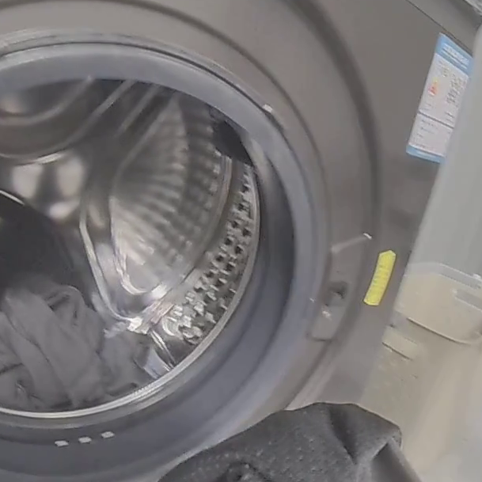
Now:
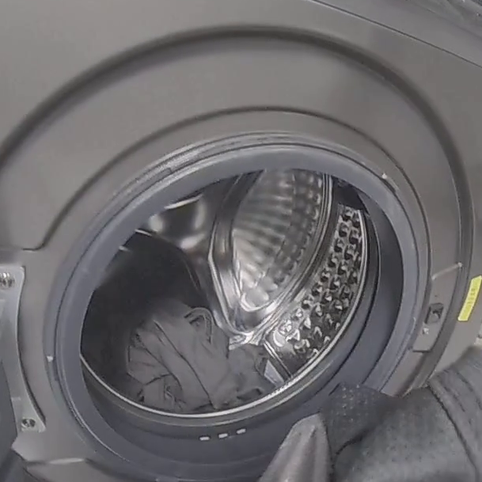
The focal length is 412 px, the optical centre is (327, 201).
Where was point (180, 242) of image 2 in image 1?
[49, 210]
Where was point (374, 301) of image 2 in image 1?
[265, 277]
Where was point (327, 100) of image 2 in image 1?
[198, 0]
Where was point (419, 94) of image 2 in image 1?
[318, 9]
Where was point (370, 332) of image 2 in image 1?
[260, 315]
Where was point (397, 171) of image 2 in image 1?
[289, 106]
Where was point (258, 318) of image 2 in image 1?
[143, 302]
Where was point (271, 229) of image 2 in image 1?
[165, 203]
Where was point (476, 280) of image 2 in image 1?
[387, 256]
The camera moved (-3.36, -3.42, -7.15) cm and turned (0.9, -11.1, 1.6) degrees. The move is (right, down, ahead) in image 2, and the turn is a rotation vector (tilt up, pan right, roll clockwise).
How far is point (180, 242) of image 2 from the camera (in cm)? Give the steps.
In image 1: (49, 210)
Lens distortion: too large to triangulate
Depth ~ 55.3 cm
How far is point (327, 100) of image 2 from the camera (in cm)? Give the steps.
In image 1: (198, 0)
Lens distortion: too large to triangulate
Depth ~ 28.9 cm
